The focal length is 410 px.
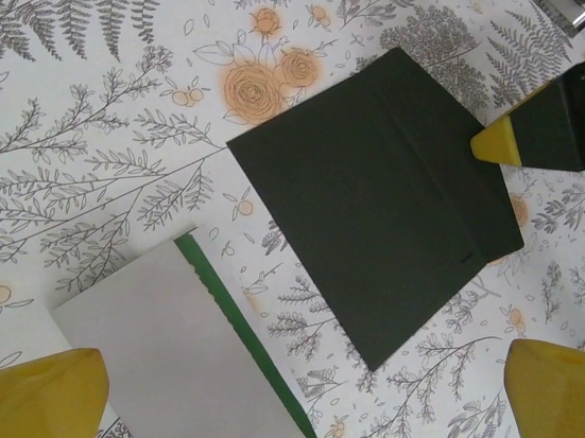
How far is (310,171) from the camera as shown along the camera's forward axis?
0.276 m

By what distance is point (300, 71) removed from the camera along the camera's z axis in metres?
0.289

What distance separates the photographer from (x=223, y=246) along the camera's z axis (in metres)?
0.245

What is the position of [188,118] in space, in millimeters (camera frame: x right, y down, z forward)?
(-63, -61, 251)

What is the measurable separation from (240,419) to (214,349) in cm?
3.7

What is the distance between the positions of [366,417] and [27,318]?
0.202m

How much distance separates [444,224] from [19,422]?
0.948 feet

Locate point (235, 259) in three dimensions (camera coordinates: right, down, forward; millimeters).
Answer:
(-34, 24, 247)

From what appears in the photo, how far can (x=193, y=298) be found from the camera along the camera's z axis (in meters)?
0.182

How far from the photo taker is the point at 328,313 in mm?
265

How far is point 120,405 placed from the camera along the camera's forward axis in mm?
209

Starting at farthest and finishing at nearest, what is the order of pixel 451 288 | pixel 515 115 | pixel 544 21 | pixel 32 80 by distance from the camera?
1. pixel 544 21
2. pixel 451 288
3. pixel 515 115
4. pixel 32 80

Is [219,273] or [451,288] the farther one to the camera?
[451,288]

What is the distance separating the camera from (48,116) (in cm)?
22.0

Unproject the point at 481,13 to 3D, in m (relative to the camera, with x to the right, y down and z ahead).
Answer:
(0.177, -0.193, 0.381)

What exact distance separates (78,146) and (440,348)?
268 mm

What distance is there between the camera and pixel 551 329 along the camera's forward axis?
343mm

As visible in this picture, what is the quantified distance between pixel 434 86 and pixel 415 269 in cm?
15.0

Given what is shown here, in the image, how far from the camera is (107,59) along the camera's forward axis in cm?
23.7

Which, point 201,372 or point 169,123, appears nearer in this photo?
point 201,372

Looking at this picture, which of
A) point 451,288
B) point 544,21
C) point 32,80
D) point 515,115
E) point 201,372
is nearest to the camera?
point 201,372

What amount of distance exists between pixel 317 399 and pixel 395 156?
0.174 m

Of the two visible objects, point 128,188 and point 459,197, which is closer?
point 128,188
